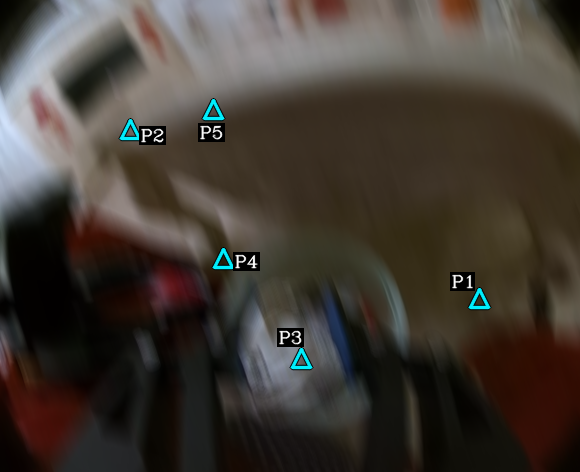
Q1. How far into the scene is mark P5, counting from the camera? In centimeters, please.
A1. 10.1 cm

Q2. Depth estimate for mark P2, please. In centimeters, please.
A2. 15.9 cm

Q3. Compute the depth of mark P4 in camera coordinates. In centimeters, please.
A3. 64.9 cm

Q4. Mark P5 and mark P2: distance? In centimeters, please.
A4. 13.9 cm

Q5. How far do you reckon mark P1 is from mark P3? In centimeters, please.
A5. 43.3 cm

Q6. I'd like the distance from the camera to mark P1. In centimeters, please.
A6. 30.6 cm

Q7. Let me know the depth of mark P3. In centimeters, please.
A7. 7.0 cm

